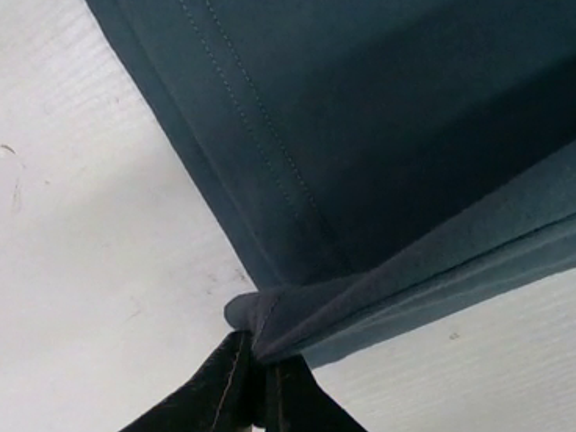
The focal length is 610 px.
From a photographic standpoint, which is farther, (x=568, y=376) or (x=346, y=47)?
(x=568, y=376)

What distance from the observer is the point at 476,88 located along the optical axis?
174mm

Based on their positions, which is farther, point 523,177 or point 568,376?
point 568,376

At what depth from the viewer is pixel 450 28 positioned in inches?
6.63

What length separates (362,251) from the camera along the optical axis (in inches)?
7.71

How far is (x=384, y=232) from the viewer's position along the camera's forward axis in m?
0.193

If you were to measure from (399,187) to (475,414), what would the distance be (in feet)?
0.310

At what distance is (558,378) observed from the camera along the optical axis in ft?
0.689

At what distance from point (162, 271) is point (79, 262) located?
29 millimetres

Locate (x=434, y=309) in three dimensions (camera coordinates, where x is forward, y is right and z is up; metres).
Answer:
(0.199, 0.048, -0.031)

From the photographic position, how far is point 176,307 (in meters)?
0.212

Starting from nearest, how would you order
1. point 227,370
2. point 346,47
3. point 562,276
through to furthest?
1. point 227,370
2. point 346,47
3. point 562,276

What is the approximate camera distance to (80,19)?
0.176 meters

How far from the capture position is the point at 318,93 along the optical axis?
17.9 centimetres

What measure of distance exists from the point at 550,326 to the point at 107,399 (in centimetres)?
16.4

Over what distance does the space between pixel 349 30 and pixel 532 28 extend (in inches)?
1.90

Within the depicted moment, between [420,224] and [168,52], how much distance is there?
0.090m

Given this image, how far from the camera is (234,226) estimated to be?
7.79 inches

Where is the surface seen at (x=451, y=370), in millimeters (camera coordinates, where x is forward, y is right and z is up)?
(212, 58, -55)

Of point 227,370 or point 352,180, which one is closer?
point 227,370

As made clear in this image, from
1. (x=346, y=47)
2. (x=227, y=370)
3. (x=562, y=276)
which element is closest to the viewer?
(x=227, y=370)

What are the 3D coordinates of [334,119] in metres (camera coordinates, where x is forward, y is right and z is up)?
(0.181, 0.013, 0.028)

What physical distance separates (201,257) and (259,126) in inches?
1.93
